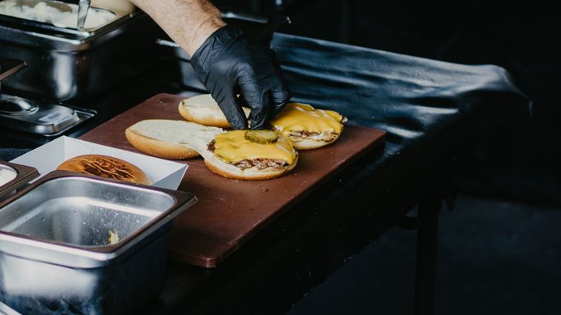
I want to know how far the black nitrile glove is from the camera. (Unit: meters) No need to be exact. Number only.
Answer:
1.5
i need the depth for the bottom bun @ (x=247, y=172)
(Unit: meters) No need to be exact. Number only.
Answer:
1.4
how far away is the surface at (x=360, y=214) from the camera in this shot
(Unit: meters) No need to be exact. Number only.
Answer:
1.4
